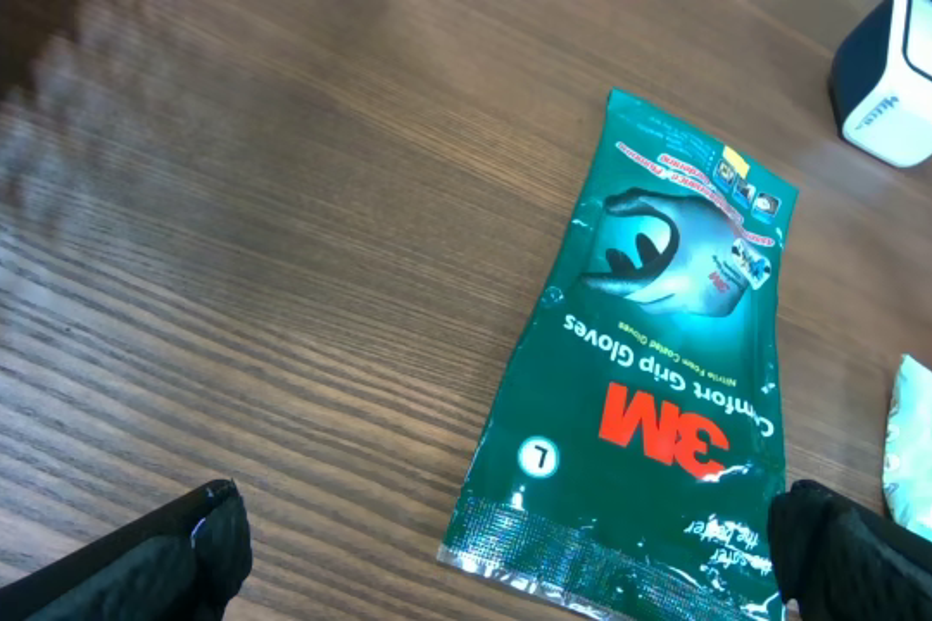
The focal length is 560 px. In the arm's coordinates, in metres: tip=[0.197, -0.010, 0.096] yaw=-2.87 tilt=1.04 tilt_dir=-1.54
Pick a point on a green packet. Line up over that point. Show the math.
Green packet: pixel (625, 476)
Spot straight below the gripper: (382, 573)
Error right in the picture ≈ 0.090 m
Error up in the picture ≈ 0.038 m
Picture right, in the arm's axes = (cos(yaw), sin(yaw)) = (cos(-2.87), sin(-2.87)) = (-0.963, -0.268)
Picture up, in the arm's axes = (-sin(yaw), cos(yaw)) = (0.268, -0.963)
Move = error right × picture right + error up × picture up = 0.090 × (-0.963, -0.268) + 0.038 × (0.268, -0.963) = (-0.076, -0.061) m
Goal = tip + move = (0.197, -0.010) + (-0.076, -0.061) = (0.121, -0.071) m
Distance to move = √((-0.076)² + (-0.061)²) = 0.097 m
Lined up already (within 0.02 m)? 0.097 ≥ 0.02, so no
